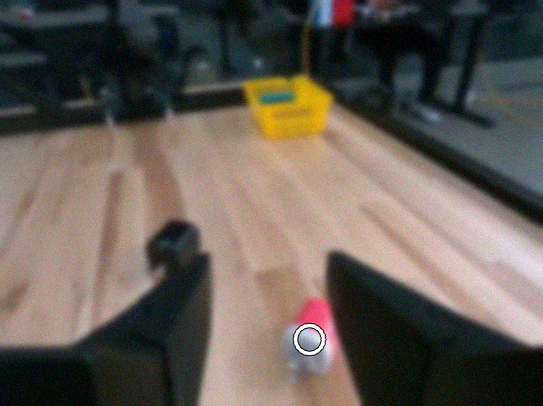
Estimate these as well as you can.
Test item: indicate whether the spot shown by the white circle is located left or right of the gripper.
Right

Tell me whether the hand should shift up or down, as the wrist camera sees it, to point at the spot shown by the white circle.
Down

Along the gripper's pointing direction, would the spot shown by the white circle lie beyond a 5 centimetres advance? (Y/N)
Y

